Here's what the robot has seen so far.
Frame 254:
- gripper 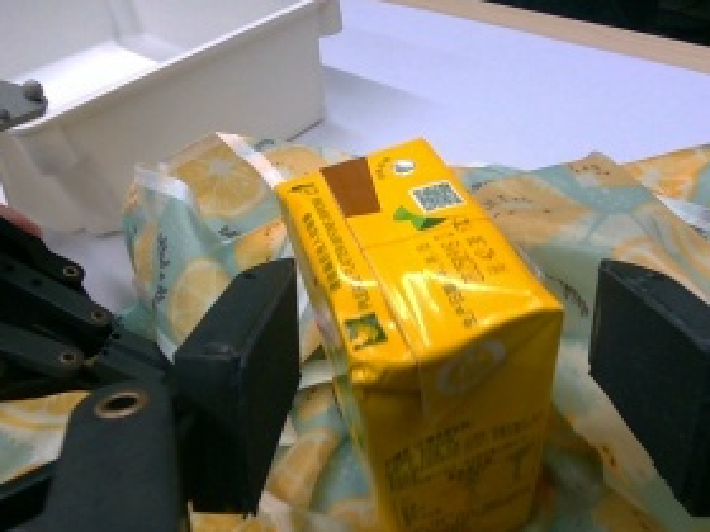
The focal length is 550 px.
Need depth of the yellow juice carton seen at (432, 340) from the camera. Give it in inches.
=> Around 3.8 inches.
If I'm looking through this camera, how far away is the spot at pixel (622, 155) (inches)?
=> Around 11.9 inches.
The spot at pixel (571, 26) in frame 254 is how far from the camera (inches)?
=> Around 17.6 inches.
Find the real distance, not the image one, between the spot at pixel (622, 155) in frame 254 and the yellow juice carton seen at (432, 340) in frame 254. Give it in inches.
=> Around 10.2 inches.
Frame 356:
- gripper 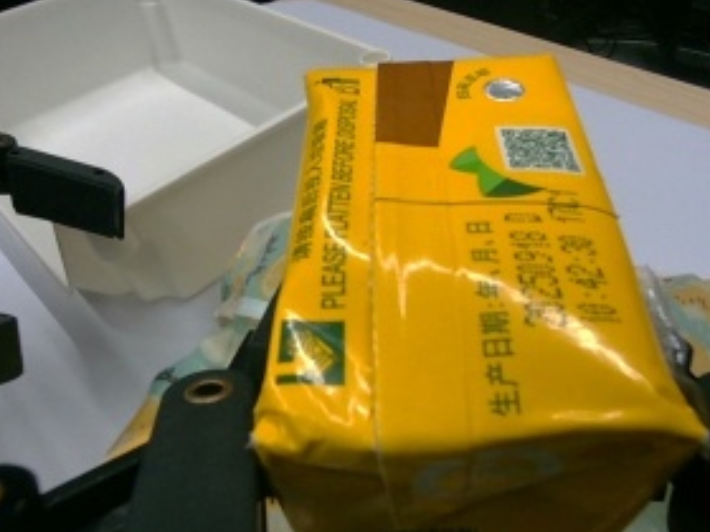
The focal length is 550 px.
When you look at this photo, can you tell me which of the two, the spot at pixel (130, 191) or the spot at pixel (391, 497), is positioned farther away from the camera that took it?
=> The spot at pixel (130, 191).
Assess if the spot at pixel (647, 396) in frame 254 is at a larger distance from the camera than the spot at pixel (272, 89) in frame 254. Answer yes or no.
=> No.
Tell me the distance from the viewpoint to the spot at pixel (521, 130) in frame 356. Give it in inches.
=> Around 3.5 inches.
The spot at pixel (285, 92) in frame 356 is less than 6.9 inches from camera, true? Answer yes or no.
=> No.
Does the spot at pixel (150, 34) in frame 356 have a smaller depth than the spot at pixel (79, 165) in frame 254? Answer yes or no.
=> No.
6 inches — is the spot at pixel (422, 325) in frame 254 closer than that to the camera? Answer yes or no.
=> Yes.
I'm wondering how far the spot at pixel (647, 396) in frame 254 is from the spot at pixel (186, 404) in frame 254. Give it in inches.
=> Around 2.6 inches.
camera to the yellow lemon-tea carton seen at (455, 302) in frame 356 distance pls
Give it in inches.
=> Around 2.8 inches.
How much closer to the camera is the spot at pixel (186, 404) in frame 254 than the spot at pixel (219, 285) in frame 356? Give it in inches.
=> 9.9 inches.
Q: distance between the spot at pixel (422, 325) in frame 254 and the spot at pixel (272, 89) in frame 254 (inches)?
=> Around 10.3 inches.
